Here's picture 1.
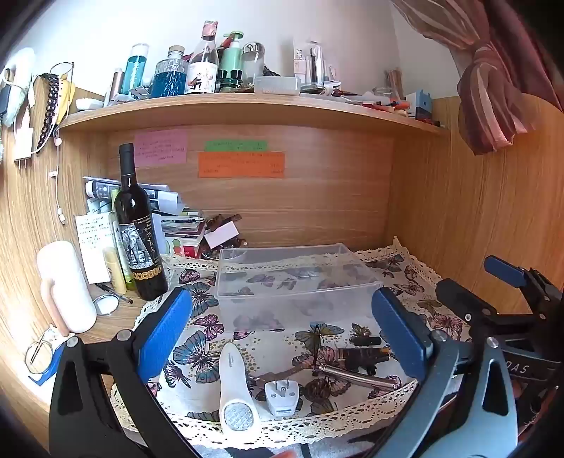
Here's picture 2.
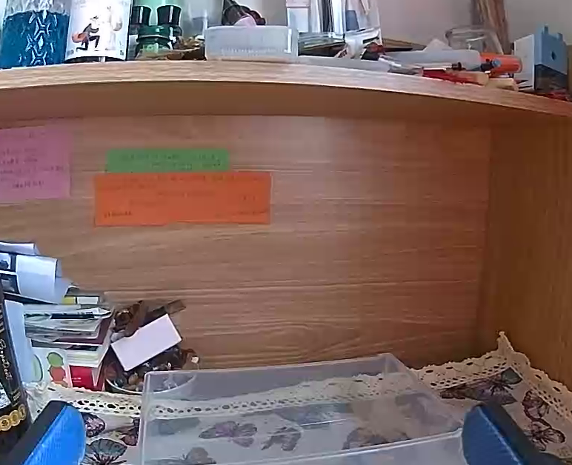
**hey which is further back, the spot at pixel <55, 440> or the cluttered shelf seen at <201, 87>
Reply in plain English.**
I think the cluttered shelf seen at <201, 87>.

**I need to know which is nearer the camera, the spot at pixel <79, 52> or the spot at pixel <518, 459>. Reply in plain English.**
The spot at pixel <518, 459>, by the look of it.

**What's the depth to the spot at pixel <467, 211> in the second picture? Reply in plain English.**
It's 0.611 m away.

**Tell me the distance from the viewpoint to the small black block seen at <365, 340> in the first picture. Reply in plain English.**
Its depth is about 0.285 m.

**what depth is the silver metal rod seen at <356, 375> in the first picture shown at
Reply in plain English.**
Around 0.214 m.

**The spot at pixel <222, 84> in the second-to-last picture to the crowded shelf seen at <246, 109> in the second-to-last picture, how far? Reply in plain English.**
My estimate is 0.066 m.

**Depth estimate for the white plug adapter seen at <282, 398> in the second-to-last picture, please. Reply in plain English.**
Around 0.175 m.

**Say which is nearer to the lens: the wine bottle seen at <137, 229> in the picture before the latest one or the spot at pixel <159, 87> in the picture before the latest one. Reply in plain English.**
The spot at pixel <159, 87> in the picture before the latest one, by the look of it.

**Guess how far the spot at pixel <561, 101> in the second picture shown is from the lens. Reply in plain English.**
I'd estimate 0.373 m.

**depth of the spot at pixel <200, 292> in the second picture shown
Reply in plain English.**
Roughly 0.547 m.

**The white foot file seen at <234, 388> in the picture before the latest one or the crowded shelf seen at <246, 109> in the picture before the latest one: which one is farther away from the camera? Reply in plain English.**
It would be the crowded shelf.

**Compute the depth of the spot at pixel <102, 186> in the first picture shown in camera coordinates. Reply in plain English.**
It's roughly 0.315 m from the lens.

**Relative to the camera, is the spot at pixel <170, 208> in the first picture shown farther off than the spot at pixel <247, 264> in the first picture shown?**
No

